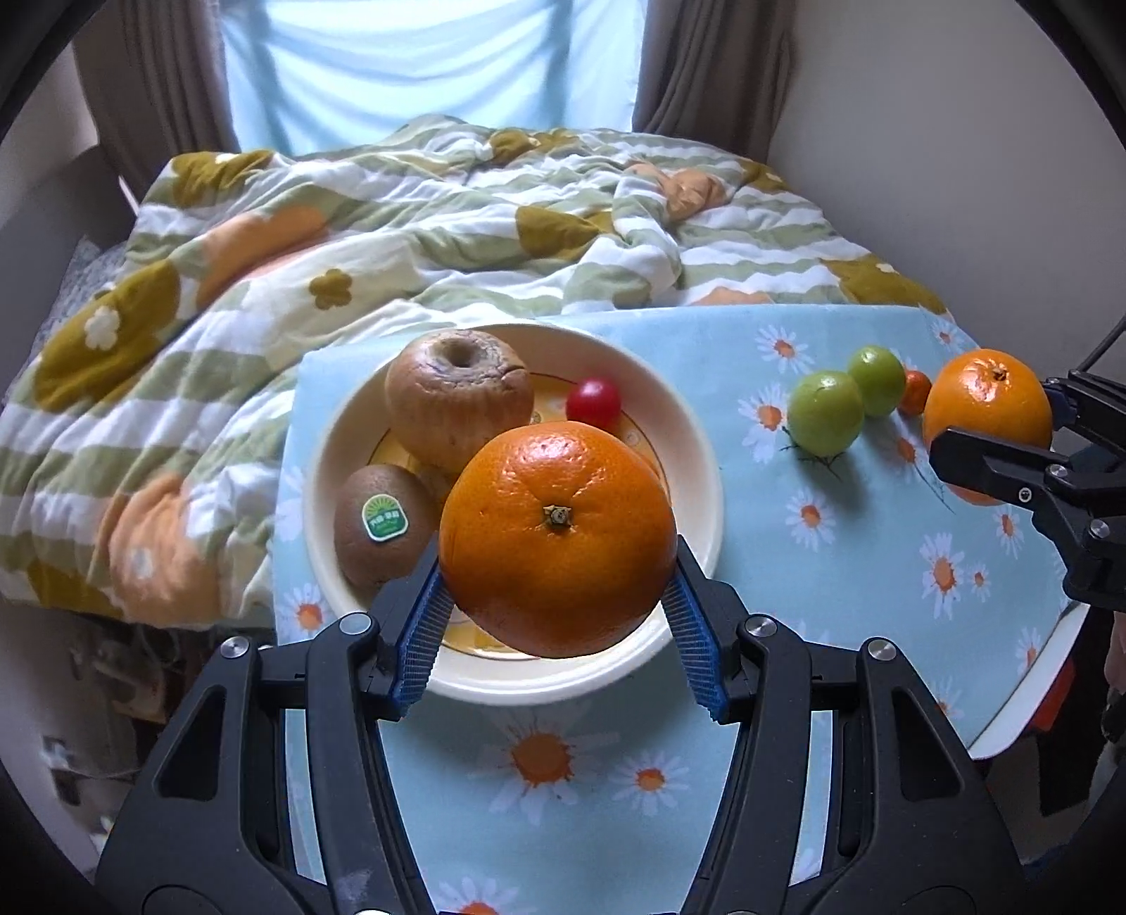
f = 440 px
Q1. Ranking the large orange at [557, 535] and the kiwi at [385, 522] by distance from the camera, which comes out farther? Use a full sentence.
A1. Of the large orange at [557, 535] and the kiwi at [385, 522], the one sitting further away is the kiwi.

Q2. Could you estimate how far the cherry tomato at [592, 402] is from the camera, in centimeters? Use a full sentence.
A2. Looking through the camera, the cherry tomato at [592, 402] is about 22.5 centimeters away.

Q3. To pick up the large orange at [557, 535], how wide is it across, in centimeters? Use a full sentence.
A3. The estimated width of the large orange at [557, 535] is 5.2 centimeters.

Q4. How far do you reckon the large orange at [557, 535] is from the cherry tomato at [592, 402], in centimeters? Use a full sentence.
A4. The large orange at [557, 535] and the cherry tomato at [592, 402] sit about 14.7 centimeters from each other.

